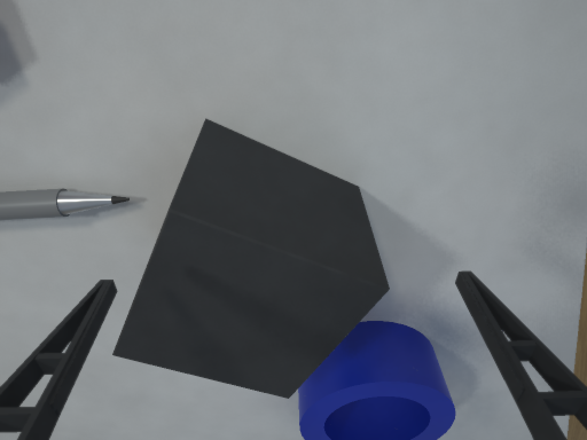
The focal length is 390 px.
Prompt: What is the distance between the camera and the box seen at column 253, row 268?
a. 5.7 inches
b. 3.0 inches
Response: a

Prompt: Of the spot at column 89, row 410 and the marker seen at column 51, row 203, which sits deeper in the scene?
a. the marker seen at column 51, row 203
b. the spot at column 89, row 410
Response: b

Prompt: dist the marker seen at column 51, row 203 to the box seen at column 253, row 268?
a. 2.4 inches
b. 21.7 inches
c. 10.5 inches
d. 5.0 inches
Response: d

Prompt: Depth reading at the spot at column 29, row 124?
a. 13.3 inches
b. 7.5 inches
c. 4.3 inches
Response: b

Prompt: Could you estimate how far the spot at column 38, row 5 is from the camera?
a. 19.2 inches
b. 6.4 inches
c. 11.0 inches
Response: b

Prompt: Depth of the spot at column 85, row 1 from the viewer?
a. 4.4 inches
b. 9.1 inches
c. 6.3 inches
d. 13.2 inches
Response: c

